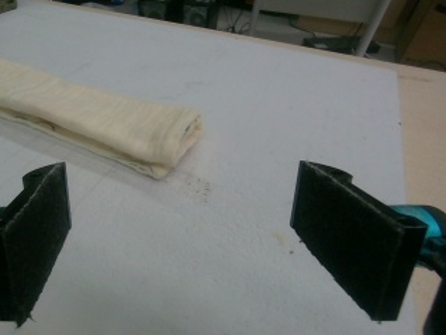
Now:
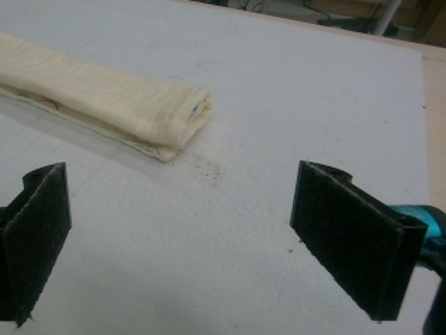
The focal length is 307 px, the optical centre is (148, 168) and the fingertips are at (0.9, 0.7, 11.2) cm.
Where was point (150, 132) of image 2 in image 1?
[146, 152]
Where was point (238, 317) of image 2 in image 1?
[229, 327]
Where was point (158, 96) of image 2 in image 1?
[151, 117]
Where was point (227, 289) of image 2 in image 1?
[218, 300]
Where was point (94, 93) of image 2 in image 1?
[91, 115]
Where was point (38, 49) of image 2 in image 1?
[34, 73]
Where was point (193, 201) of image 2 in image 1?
[185, 217]
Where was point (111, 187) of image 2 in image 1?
[107, 205]
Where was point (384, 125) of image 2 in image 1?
[364, 142]
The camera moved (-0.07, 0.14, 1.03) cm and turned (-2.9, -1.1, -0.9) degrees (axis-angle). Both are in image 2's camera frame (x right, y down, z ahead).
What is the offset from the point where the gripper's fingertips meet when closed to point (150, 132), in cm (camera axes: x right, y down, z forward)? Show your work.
Same point in image 1: (146, 152)
Lens distortion: small
With the camera's turn undone = (146, 152) rotated by (2.9, 1.1, 0.9) degrees = (152, 136)
Disparity in y = 136 - 132 = 4 px, too small to triangulate
Depth: about 21.0 cm
Right of the camera = (x - centre x) * depth / focal length = (150 - 148) * 21.0 / 307 = 0.1 cm
Down from the camera = (y - centre y) * depth / focal length = (132 - 168) * 21.0 / 307 = -2.5 cm
From the fingertips = (right, down, depth) - fingertips = (0.1, -2.5, 21.0) - (0.9, 0.7, 11.2) = (-0.8, -3.2, 9.8) cm
Between the fingers? no
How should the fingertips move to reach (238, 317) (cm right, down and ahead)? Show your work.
Same point in image 1: (229, 327)
Lens distortion: small
With the camera's turn undone = (229, 327) rotated by (2.9, 1.1, 0.9) degrees = (231, 310)
Disparity in x = 231 - 238 = -7 px, too small to triangulate
Depth: about 14.4 cm
Right of the camera = (x - centre x) * depth / focal length = (238 - 148) * 14.4 / 307 = 4.2 cm
Down from the camera = (y - centre y) * depth / focal length = (317 - 168) * 14.4 / 307 = 7.0 cm
From the fingertips = (right, down, depth) - fingertips = (4.2, 7.0, 14.4) - (0.9, 0.7, 11.2) = (3.3, 6.3, 3.2) cm
Between the fingers? no
